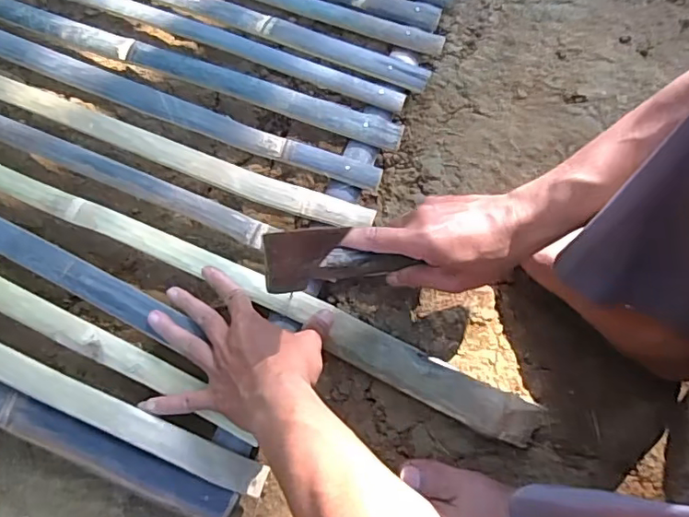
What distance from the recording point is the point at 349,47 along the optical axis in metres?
0.626

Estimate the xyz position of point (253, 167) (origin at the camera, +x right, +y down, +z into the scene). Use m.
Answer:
(-0.108, -0.108, 0.612)

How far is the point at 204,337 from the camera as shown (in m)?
0.505

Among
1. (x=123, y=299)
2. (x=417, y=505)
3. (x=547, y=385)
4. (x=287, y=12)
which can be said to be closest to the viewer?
(x=417, y=505)

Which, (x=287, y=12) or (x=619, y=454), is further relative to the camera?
(x=287, y=12)

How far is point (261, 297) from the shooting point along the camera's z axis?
1.736 ft

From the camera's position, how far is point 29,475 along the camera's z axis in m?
0.505

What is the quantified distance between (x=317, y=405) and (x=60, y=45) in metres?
0.548

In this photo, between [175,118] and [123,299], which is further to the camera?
[175,118]

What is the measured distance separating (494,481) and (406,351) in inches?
5.08

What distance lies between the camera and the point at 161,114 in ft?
1.903

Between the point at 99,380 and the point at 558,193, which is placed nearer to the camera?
the point at 558,193

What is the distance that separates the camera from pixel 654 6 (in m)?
0.759

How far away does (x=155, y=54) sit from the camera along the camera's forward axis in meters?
0.594

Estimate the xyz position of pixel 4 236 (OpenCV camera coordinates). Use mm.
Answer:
(-345, -23, 514)

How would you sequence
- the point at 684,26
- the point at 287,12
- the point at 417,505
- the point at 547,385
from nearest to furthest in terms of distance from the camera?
1. the point at 417,505
2. the point at 547,385
3. the point at 287,12
4. the point at 684,26

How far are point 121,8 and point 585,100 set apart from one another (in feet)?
1.892

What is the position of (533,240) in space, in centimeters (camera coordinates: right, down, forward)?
(15.0, -1.8, 44.9)

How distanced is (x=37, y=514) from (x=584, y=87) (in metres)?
0.746

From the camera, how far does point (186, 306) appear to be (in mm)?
514

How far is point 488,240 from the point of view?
1.480 ft

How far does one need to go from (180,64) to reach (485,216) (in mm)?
390

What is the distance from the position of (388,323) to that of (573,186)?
223 millimetres
